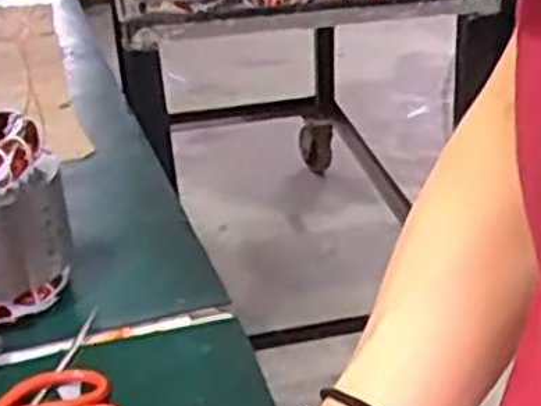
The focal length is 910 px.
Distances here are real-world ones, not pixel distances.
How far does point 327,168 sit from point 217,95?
36.7cm

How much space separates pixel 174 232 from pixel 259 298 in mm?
1284

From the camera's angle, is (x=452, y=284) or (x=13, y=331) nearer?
(x=452, y=284)

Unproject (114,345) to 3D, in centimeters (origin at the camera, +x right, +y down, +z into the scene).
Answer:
(-13.0, 12.1, 77.9)

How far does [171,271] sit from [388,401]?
0.53 meters

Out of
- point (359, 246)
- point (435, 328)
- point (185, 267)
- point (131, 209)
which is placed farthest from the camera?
point (359, 246)

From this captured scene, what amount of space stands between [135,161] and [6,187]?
1.183 feet

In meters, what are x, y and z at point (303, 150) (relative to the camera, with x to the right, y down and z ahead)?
(0.093, -0.142, 2.470)

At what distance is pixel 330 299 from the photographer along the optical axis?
2236mm

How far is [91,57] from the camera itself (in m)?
1.38

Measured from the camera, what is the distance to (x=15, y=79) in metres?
1.62

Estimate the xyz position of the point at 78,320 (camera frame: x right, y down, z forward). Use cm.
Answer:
(-16.9, 10.4, 82.0)

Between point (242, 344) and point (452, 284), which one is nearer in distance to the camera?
point (452, 284)

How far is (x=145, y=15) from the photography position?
1.33m

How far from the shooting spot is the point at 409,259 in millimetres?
390

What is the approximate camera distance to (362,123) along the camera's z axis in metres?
2.73

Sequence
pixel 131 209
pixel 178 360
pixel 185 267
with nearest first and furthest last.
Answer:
pixel 178 360
pixel 185 267
pixel 131 209

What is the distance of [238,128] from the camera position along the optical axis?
2.50 meters

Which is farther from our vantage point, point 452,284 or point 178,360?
point 178,360

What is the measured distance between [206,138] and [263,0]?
1.11 m

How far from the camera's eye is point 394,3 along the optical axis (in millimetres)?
1386

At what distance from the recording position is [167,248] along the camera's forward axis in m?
0.92

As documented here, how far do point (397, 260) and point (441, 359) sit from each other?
0.158ft
